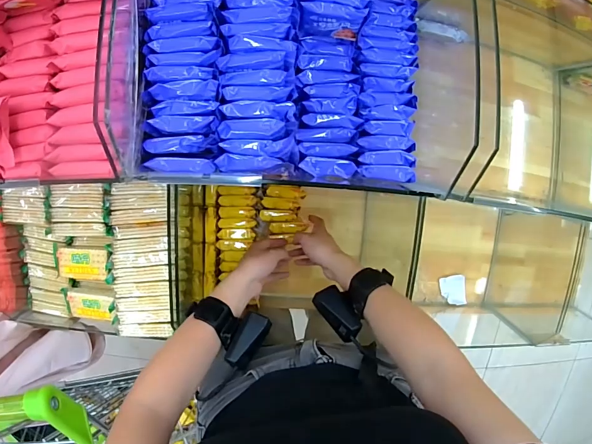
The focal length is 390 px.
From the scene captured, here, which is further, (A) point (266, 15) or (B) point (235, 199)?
(B) point (235, 199)

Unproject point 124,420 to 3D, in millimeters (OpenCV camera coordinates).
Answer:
(-157, 182, 298)

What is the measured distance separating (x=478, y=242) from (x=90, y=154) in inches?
27.44

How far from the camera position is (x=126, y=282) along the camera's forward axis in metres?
0.48

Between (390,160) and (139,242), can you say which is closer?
(390,160)

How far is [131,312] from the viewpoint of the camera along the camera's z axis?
19.25 inches

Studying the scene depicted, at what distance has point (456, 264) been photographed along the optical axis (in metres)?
0.73

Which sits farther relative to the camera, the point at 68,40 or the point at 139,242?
the point at 139,242

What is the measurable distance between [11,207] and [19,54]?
26.6cm

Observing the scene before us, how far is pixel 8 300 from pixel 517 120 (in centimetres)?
337.5

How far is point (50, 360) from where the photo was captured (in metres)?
0.44

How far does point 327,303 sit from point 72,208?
362 millimetres

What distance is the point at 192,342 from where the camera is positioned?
1.306 ft

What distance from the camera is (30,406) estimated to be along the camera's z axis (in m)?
0.26

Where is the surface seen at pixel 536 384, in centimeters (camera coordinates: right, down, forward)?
(110.4, 67.6, 137.0)

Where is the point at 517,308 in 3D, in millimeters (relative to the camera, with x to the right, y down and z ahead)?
(499, 176, 743)

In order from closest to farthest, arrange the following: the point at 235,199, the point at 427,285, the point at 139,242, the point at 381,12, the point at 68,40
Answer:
the point at 68,40
the point at 381,12
the point at 139,242
the point at 235,199
the point at 427,285

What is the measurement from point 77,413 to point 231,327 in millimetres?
207

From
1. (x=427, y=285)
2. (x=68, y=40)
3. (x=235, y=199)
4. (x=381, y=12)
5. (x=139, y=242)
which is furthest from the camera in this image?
(x=427, y=285)

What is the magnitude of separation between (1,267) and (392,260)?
0.69 metres

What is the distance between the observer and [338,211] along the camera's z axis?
68.4 cm

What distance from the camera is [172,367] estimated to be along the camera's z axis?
357mm

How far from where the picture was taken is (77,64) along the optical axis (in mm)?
298
